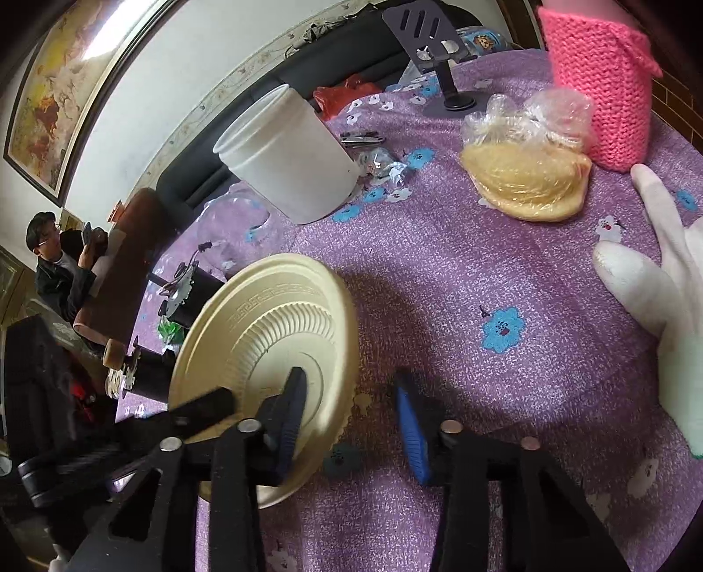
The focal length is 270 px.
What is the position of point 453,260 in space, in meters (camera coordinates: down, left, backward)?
(-0.024, -0.060, -0.143)

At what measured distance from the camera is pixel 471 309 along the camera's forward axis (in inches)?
4.92

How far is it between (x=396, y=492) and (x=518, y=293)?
113 mm

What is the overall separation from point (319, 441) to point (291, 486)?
0.023 m

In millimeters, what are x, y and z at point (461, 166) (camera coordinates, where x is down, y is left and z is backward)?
(-101, -84, -167)

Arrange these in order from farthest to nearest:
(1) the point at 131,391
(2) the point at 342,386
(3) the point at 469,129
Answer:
1. (1) the point at 131,391
2. (3) the point at 469,129
3. (2) the point at 342,386

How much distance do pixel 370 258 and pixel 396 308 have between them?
4.3cm

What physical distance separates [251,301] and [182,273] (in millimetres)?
106

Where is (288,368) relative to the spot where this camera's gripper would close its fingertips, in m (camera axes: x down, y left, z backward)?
(0.005, 0.038, -0.037)

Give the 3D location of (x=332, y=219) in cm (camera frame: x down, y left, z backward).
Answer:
(-6.9, 1.2, -21.2)

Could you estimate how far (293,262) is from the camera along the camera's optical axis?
14.3cm

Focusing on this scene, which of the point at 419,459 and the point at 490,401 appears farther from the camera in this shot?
the point at 490,401

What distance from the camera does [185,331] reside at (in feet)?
0.806

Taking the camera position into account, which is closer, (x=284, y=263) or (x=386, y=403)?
(x=386, y=403)

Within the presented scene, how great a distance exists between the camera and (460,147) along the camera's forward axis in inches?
6.83

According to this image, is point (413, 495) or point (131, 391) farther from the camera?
point (131, 391)

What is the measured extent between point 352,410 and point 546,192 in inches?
6.10

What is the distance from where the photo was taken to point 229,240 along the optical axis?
0.299 metres

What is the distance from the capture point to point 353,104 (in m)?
0.288

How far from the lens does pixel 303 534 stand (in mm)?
112

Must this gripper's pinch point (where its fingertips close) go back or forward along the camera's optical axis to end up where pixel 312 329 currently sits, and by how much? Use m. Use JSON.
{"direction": "forward", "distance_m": 0.036}

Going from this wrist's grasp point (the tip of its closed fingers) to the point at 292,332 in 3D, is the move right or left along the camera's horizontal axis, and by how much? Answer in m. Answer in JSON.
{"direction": "left", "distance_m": 0.037}

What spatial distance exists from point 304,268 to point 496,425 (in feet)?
0.387

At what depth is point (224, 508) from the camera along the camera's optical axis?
0.045 m

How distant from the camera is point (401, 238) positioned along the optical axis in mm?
168

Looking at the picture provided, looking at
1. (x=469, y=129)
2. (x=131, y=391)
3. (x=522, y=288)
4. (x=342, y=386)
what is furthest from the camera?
(x=131, y=391)

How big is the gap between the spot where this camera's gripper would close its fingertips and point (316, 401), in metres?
0.031
